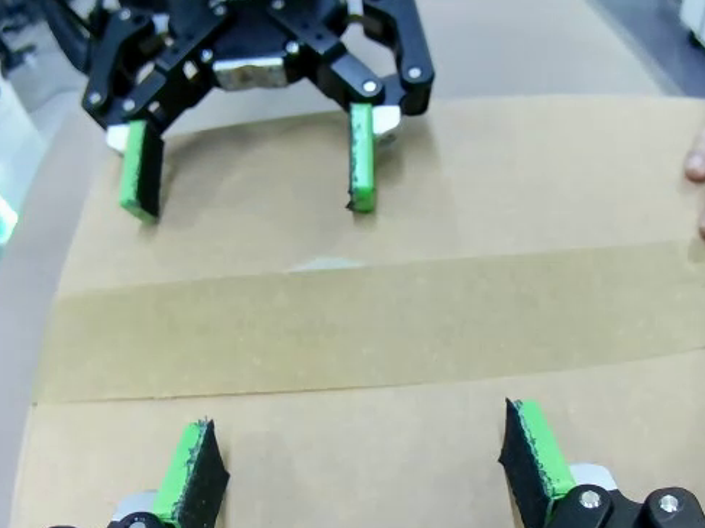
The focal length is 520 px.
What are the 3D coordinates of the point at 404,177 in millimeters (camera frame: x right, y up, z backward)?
(23, 38, -228)

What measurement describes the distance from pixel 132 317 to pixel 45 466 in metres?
0.067

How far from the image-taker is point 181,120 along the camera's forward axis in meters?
0.453

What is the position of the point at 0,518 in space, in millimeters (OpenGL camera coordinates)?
(-210, -148, -239)

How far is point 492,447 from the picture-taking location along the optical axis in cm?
15.1

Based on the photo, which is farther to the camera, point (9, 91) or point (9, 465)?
point (9, 91)

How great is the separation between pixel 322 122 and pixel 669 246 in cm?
17.2

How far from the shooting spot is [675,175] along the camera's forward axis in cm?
21.7

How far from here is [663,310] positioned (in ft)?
0.574

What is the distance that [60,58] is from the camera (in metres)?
2.530

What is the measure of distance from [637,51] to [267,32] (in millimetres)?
2463

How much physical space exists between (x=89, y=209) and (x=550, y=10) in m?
0.544

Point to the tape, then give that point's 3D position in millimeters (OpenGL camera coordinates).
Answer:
(382, 321), at (11, -20, -183)

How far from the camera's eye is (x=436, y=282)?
0.192 m

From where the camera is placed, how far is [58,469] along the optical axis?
0.154 meters

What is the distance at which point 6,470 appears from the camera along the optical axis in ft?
0.849

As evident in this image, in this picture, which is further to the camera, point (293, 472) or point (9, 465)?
point (9, 465)

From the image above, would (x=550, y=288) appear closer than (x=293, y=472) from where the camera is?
No
